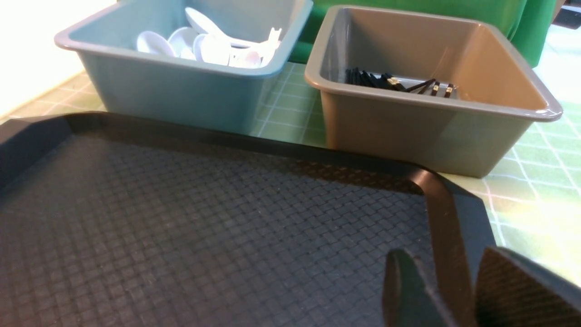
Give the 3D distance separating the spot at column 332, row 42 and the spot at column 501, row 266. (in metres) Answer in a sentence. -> The spot at column 332, row 42 and the spot at column 501, row 266 sit about 0.417 metres from each other.
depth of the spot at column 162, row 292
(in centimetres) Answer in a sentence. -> Relative to the camera, the spot at column 162, row 292 sits at a depth of 26.4 centimetres.
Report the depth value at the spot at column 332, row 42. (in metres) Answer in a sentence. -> The depth of the spot at column 332, row 42 is 0.477 metres.
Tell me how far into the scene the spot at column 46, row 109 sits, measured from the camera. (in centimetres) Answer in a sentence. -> The spot at column 46, row 109 appears at a camera distance of 45.5 centimetres.
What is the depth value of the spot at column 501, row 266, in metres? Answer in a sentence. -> From where the picture was taken, the spot at column 501, row 266 is about 0.098 metres away.
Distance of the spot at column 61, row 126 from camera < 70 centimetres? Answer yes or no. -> yes
